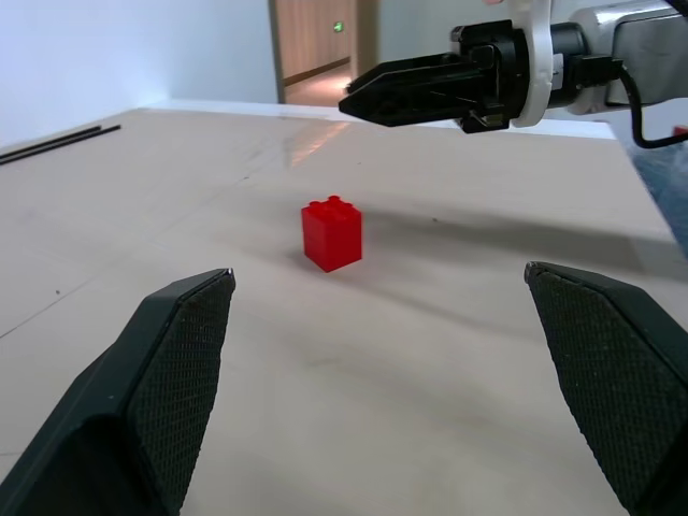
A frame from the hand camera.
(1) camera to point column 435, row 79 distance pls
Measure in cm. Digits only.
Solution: 23
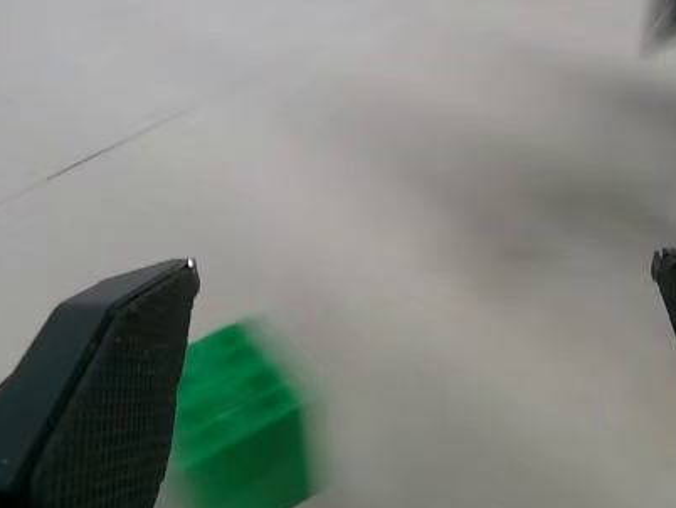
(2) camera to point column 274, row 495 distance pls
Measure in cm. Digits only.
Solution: 16
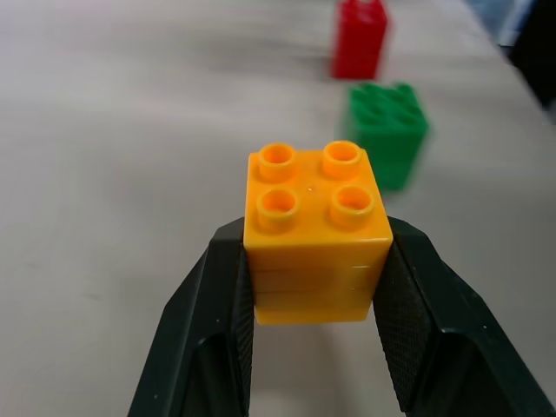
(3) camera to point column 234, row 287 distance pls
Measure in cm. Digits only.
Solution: 6
